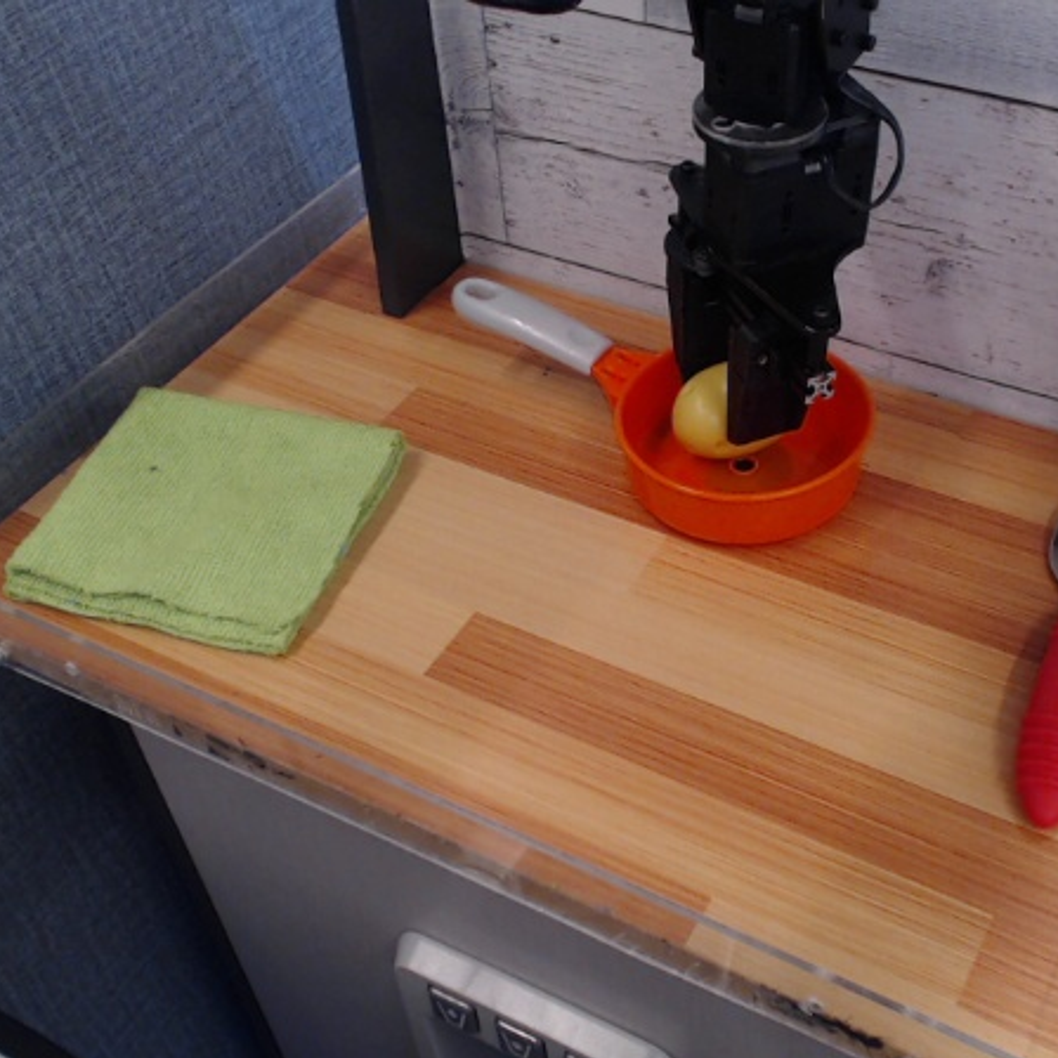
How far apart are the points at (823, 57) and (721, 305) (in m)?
0.111
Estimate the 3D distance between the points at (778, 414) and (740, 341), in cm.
3.7
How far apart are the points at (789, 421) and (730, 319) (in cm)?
4.6
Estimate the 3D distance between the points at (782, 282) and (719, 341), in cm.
7.1
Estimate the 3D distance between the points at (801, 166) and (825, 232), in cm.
2.8
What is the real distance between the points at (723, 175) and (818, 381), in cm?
6.8
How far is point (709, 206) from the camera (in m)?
0.451
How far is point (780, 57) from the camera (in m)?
0.399
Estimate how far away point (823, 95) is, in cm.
43.4
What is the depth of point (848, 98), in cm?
43.3
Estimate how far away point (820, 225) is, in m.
0.446
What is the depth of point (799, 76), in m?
0.405
